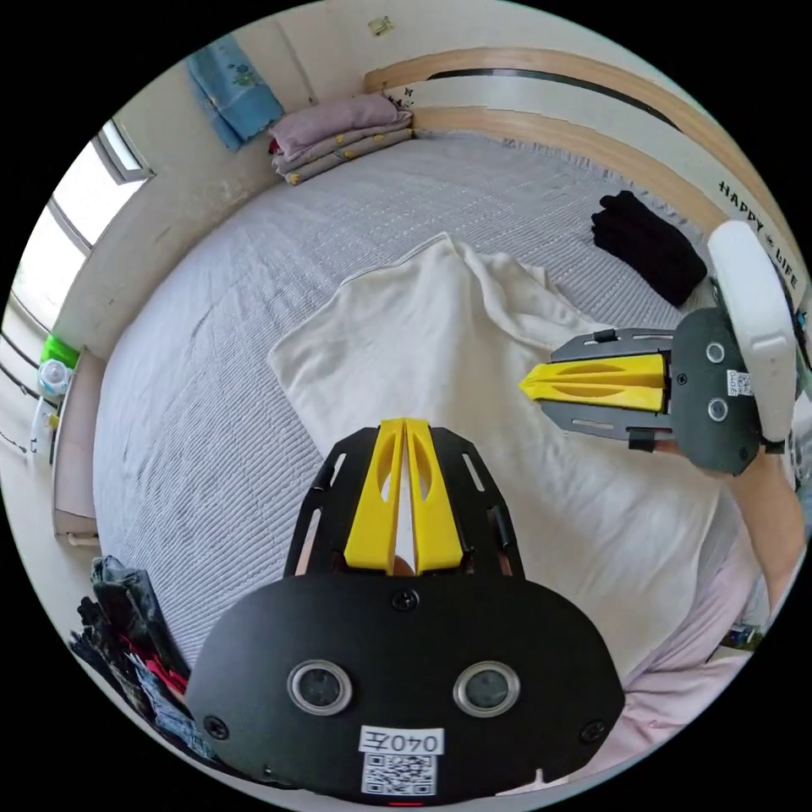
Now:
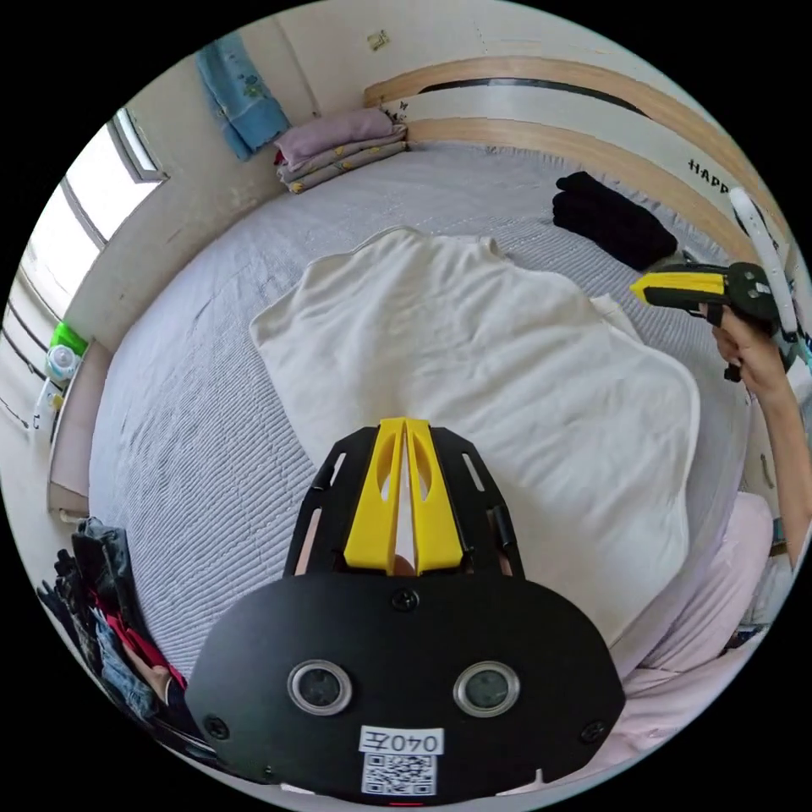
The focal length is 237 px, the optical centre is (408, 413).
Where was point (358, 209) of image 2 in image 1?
[373, 208]
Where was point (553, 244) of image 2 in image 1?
[600, 274]
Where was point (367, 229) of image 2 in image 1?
[391, 236]
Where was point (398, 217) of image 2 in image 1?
[425, 223]
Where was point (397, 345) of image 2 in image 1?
[464, 413]
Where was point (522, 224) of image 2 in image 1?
[564, 243]
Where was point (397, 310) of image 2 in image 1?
[456, 365]
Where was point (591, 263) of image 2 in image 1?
[636, 299]
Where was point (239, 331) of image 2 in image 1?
[250, 363]
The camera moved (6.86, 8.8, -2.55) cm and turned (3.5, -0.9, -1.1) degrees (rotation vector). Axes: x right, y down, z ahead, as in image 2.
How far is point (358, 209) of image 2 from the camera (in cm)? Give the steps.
In image 1: (373, 208)
Lens distortion: too large to triangulate
Estimated depth ≈ 48.9 cm
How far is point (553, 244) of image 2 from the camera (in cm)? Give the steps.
In image 1: (600, 274)
Lens distortion: too large to triangulate
Estimated depth ≈ 30.2 cm
